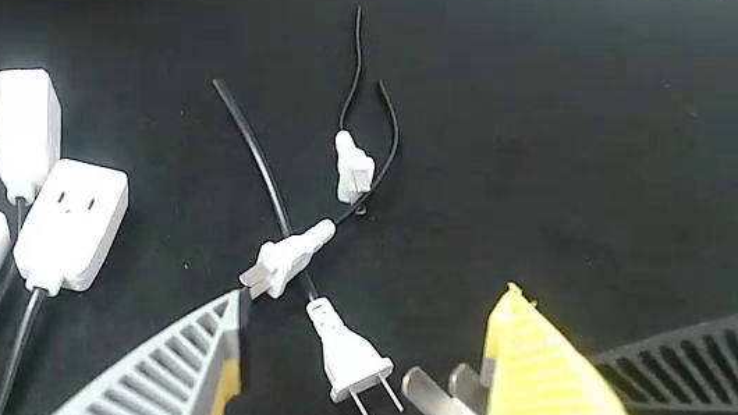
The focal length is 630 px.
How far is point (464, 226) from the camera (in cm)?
29.2
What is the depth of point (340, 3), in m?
0.381
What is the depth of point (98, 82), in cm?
30.7
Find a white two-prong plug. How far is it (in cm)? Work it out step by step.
Pixel: (355, 368)
Endpoints: (325, 368), (378, 353)
Size in the image = √((378 − 325)² + (368 − 353)²) = 55 px
Physical size ≈ 2.0 cm
Distance = focal length × physical size ÷ size in the image = 630 × 2.0 ÷ 55 = 22.9 cm
